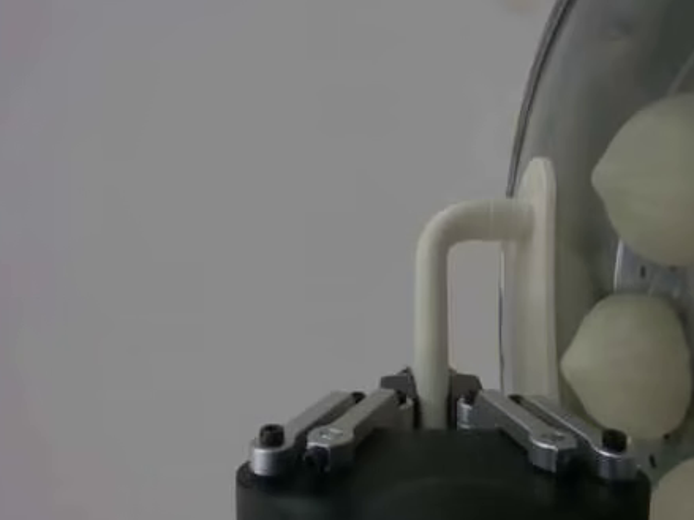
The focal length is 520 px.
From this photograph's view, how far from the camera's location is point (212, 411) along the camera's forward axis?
514mm

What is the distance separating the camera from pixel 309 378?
51.3 centimetres

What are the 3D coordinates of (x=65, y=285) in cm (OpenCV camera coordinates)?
(-26.6, 2.4, 52.9)

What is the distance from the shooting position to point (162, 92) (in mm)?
534

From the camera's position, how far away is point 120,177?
0.532 m

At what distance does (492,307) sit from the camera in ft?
1.716

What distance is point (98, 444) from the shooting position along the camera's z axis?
1.696ft

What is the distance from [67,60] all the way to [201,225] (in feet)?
0.689

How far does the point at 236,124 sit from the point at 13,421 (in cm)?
34.9

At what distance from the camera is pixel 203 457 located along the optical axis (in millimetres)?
511

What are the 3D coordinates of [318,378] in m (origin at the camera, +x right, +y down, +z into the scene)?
(-0.026, 0.115, 0.513)

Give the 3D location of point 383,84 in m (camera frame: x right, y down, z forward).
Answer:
(0.038, -0.179, 0.527)

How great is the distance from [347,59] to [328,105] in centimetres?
5.2

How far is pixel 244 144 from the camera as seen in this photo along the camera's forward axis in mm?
529

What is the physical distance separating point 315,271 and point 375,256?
0.199ft

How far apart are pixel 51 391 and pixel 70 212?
170mm

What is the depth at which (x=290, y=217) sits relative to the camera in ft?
1.718

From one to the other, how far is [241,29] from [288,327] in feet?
0.996
